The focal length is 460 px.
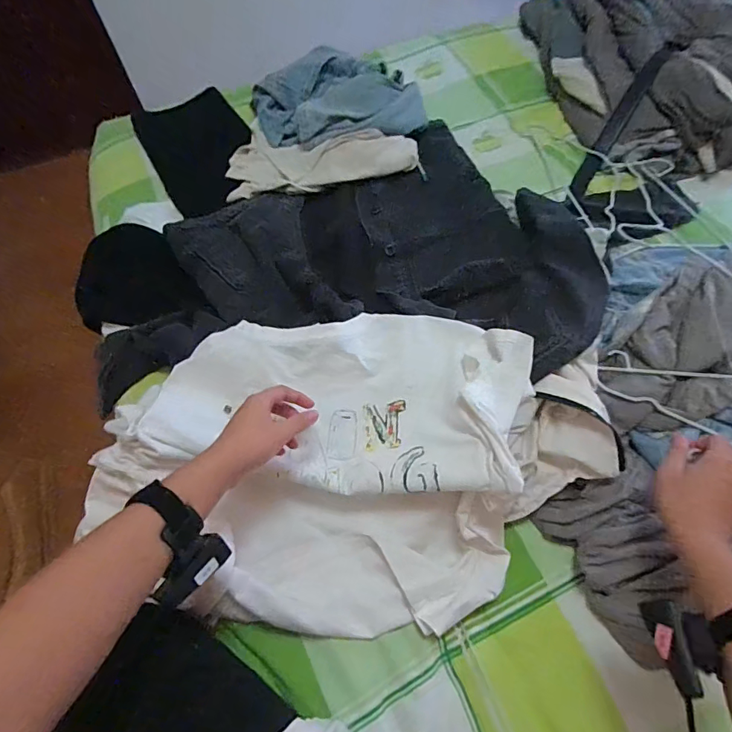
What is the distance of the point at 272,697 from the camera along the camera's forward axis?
0.502 metres

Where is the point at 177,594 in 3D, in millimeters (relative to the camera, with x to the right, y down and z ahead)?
(-167, 202, 402)

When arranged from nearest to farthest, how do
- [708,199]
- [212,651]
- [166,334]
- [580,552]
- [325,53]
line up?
[212,651] → [580,552] → [166,334] → [708,199] → [325,53]

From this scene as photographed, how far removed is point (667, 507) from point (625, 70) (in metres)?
0.850

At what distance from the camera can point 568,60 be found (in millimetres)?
938

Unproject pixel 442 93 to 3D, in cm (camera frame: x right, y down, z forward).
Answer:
(16.7, -59.8, 99.9)

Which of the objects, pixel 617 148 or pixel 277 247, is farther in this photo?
pixel 617 148

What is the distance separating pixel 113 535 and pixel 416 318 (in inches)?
17.18

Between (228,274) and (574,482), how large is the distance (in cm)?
57.9

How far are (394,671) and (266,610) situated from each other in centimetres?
16.1

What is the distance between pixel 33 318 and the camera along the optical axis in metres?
1.428

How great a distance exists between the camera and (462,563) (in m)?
0.563

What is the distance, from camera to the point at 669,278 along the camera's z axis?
686mm

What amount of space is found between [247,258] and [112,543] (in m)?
0.501

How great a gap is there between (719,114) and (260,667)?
110.7 cm

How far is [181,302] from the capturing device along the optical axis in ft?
2.285

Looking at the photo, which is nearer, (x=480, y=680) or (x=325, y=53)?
(x=480, y=680)

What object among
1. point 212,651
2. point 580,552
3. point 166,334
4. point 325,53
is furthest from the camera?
point 325,53

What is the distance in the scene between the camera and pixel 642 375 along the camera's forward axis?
2.031 feet

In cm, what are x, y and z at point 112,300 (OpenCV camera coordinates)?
(-42.4, -10.9, 75.8)

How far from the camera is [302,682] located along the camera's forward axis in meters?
0.511

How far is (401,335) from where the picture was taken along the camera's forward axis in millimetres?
630

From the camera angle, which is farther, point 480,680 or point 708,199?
point 708,199
